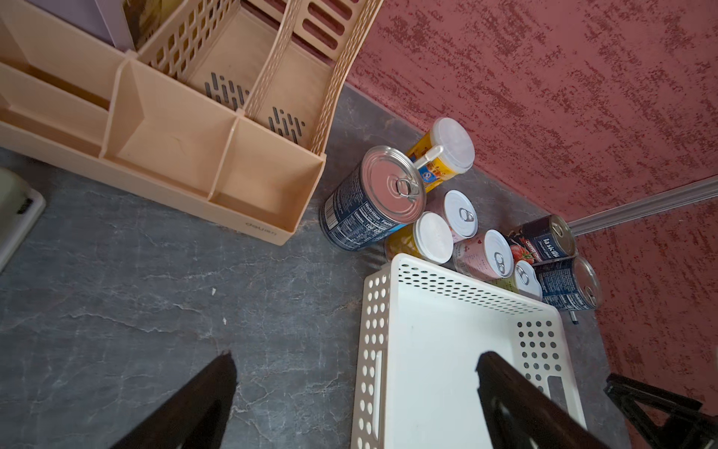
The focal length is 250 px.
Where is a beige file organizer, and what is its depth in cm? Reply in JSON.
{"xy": [213, 142], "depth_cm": 24.8}
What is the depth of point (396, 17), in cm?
38.7
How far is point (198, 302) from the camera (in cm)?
23.9
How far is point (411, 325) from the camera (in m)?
0.354
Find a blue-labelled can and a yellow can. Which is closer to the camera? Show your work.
Blue-labelled can: pixel (377, 200), depth ≈ 25.0 cm
Yellow can: pixel (447, 133), depth ≈ 28.8 cm
Comparison: 25.0 < 28.8
Closer: blue-labelled can
